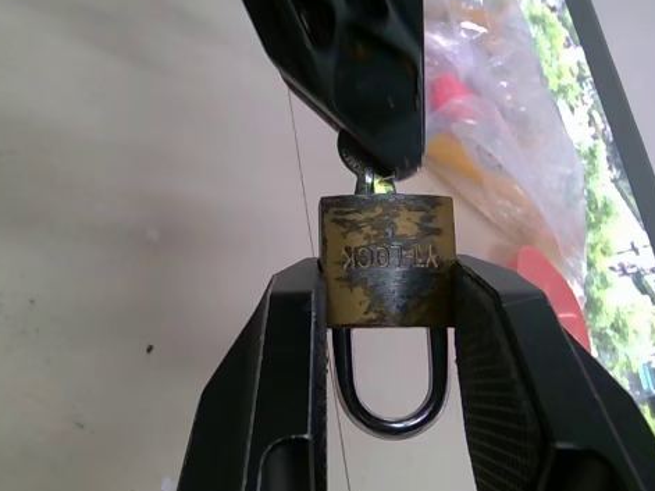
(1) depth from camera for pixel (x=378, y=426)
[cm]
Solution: 10.9
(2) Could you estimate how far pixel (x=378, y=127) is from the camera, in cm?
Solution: 10.7
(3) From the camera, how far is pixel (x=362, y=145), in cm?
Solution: 10.9
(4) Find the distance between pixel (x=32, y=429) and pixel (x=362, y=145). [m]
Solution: 0.136
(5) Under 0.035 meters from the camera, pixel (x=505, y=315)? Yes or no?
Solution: No
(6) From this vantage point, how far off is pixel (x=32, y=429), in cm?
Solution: 16.3
